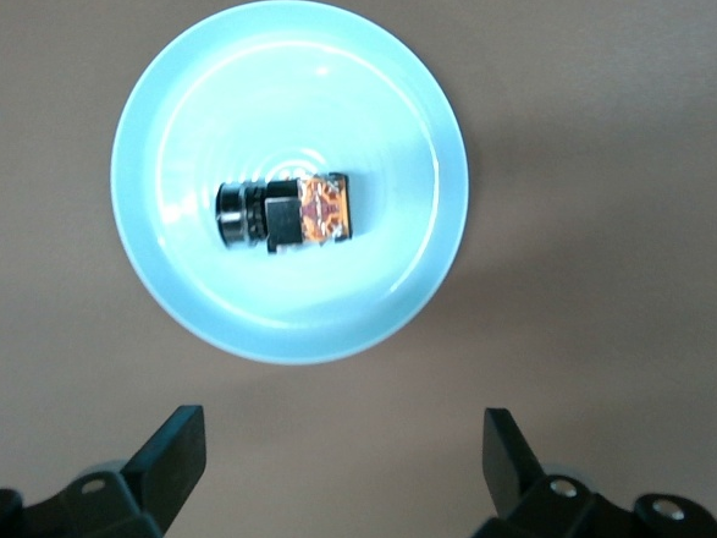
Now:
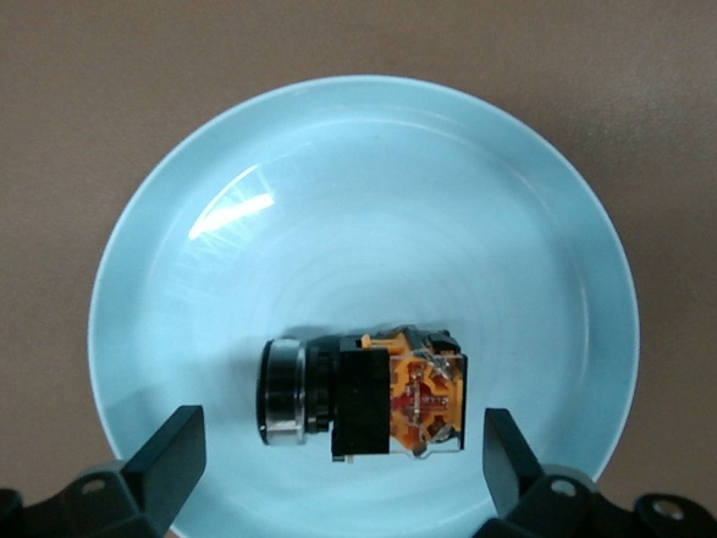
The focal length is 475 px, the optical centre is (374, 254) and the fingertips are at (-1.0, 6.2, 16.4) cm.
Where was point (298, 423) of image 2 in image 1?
[244, 233]
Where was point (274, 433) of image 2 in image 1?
[231, 239]
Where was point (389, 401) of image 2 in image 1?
[299, 209]
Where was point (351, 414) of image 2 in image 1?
[275, 219]
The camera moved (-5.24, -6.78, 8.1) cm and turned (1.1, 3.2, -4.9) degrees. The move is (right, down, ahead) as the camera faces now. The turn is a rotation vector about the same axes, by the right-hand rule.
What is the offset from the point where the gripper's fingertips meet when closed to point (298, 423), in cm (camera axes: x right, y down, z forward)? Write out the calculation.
Same point in image 1: (244, 233)
Lens distortion: small
Corrected for the turn = (244, 233) rotated by (-1.1, -3.2, 4.9) degrees = (217, 229)
Parallax in y = 229 − 423 = -194 px
Pixels from centre = 229 − 254 = -25 px
Depth = (focal length × move down − pixels from centre × move ahead) / parallax = (475 × (-6.78) − (-25) × 8.1) / (-194) = (-3220.5 − (-202.5)) / (-194) = -3018 / (-194) = 15.6 cm
Right of the camera = (x − centre x) × depth / focal length = (298 − 374) × 15.6 / 475 = -2.5 cm
Down from the camera = (y − centre y) × depth / focal length = (423 − 254) × 15.6 / 475 = 5.6 cm
From the fingertips = (right, down, depth) − fingertips = (-2.5, 5.6, 15.6) − (-1.0, 6.2, 16.4) = (-1.5, -0.6, -0.8) cm
Would closing now pinch that exact spot? yes
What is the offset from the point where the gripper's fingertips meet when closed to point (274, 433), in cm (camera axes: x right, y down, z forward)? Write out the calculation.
Same point in image 1: (231, 239)
Lens distortion: small
Corrected for the turn = (231, 239) rotated by (-1.1, -3.2, 4.9) degrees = (203, 234)
Parallax in y = 234 − 433 = -199 px
Pixels from centre = 234 − 254 = -20 px
Depth = (focal length × move down − pixels from centre × move ahead) / parallax = (475 × (-6.78) − (-20) × 8.1) / (-199) = (-3220.5 − (-162)) / (-199) = -3058.5 / (-199) = 15.4 cm
Right of the camera = (x − centre x) × depth / focal length = (274 − 374) × 15.4 / 475 = -3.2 cm
Down from the camera = (y − centre y) × depth / focal length = (433 − 254) × 15.4 / 475 = 5.8 cm
From the fingertips = (right, down, depth) − fingertips = (-3.2, 5.8, 15.4) − (-1.0, 6.2, 16.4) = (-2.2, -0.4, -1.0) cm
Would closing now pinch that exact spot? maybe
